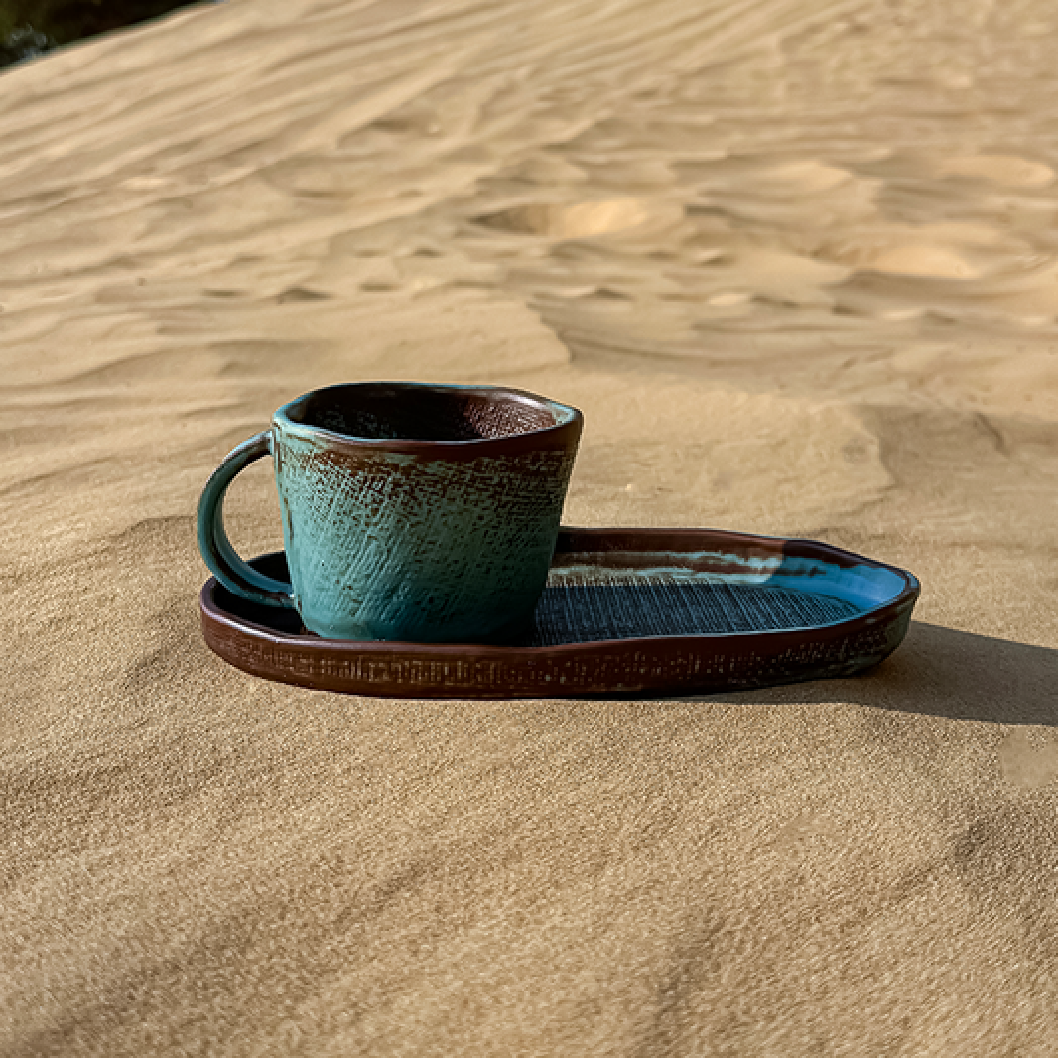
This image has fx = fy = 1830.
What distance separates the ceramic mug near x=405, y=511 from the camera?
About 51.1 cm
What distance separates the spot at x=979, y=779 from the camera?
About 50.1 cm
What distance separates the oval tray near x=612, y=624 from the camera?
About 55.2 cm
What distance separates the spot at x=898, y=719 from the camera?
About 52.6 cm
What distance separates the spot at x=614, y=737 from the camera?
About 50.8 cm
What distance separates the spot at x=731, y=612 from the camera?
About 55.9 cm
How far do you reckon the ceramic mug near x=405, y=511 is from the oval tray near x=612, y=624?
About 8.0 cm
